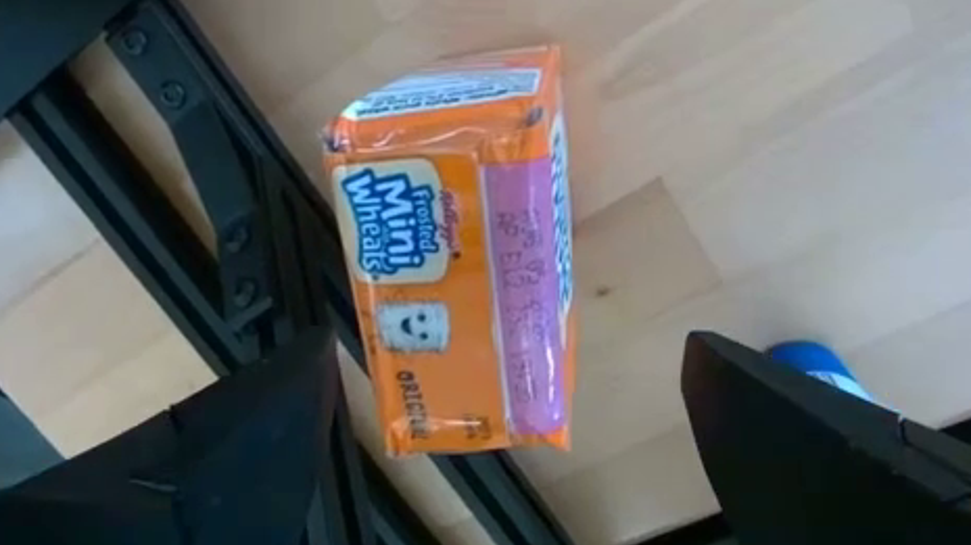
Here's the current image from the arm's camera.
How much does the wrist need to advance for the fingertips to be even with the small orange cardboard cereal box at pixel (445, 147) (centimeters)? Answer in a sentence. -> The gripper's remaining advance to be level with the small orange cardboard cereal box at pixel (445, 147) is 1.4 centimeters.
